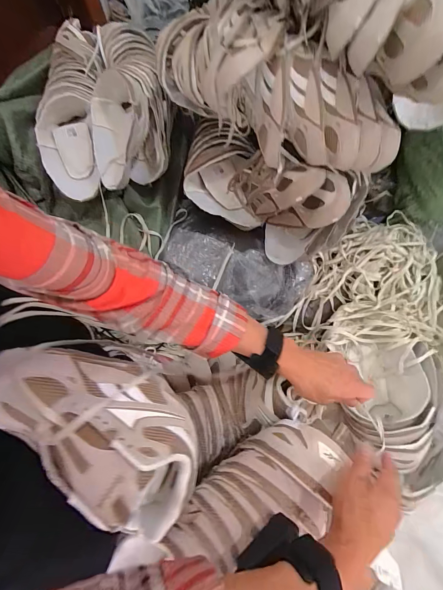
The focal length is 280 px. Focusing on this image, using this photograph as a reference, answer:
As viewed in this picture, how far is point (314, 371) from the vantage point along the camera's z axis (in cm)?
34.6

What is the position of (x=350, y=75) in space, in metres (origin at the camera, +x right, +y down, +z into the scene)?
(0.212, -0.361, 0.459)

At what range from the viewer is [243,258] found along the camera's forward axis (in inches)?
25.28

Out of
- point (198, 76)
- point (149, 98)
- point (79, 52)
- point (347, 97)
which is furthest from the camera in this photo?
point (79, 52)

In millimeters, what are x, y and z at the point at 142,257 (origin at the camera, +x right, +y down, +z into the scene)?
(-86, -41, 306)

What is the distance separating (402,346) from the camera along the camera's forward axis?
0.590 metres

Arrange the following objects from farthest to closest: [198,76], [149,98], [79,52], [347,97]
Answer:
[79,52], [149,98], [198,76], [347,97]

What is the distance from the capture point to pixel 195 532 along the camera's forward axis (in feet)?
0.983

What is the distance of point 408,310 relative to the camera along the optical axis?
24.71 inches

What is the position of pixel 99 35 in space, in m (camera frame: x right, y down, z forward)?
(-0.305, -0.649, 0.697)

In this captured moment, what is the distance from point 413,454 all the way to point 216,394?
0.366m

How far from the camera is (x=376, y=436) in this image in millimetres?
520

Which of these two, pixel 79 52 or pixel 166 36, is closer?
pixel 166 36

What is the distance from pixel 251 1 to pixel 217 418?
0.699 m

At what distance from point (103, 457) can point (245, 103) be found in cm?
59.3

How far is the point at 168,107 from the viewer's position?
651 mm

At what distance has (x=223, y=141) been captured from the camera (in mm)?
650

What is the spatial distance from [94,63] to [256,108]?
19.32 inches

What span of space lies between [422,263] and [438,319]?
0.138m

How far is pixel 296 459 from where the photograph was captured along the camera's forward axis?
0.347 meters

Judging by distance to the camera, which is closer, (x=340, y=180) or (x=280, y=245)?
(x=340, y=180)

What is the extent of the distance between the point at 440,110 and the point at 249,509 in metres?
0.661

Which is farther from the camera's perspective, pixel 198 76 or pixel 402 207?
pixel 402 207
